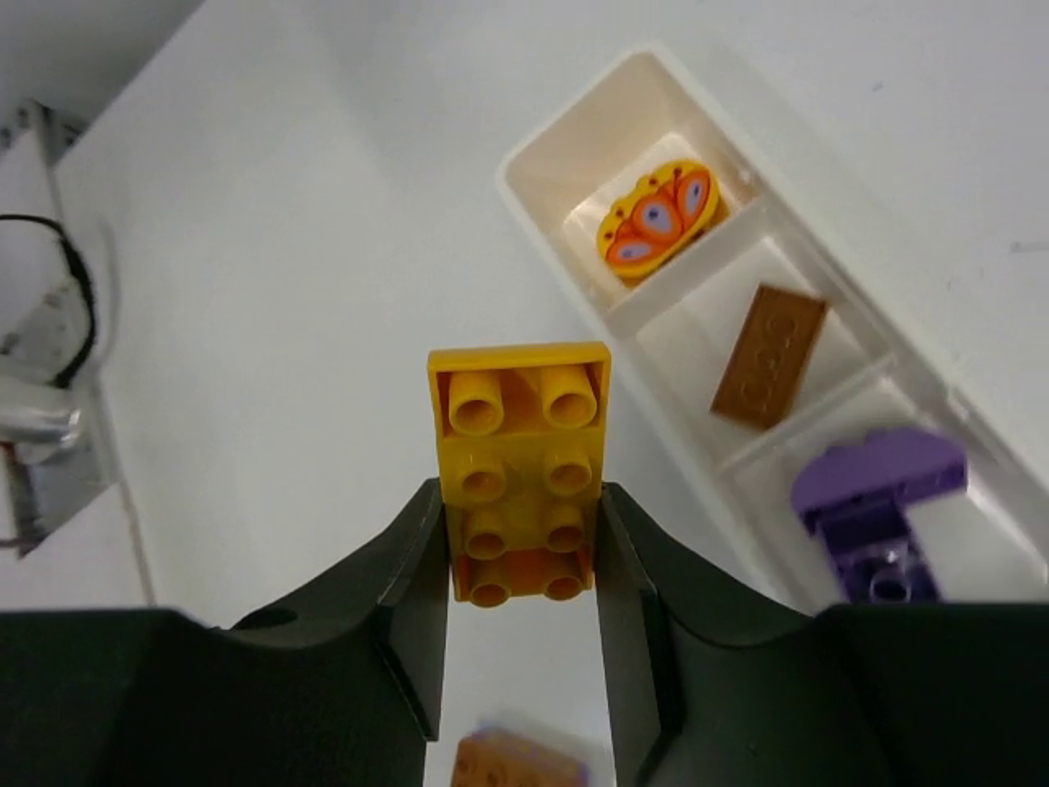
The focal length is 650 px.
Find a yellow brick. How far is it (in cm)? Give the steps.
Position in the image: (518, 476)
Edges: (439, 480), (601, 470)
Size in pixels = √((601 − 439)² + (480 − 470)²) = 162 px
Actual size ≈ 3.0 cm
Distance from the camera = focal length × actual size ÷ size in pixels = 650 × 3.0 ÷ 162 = 12.0 cm
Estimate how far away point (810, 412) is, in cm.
25.7
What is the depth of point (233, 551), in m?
0.42
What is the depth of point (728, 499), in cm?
28.0
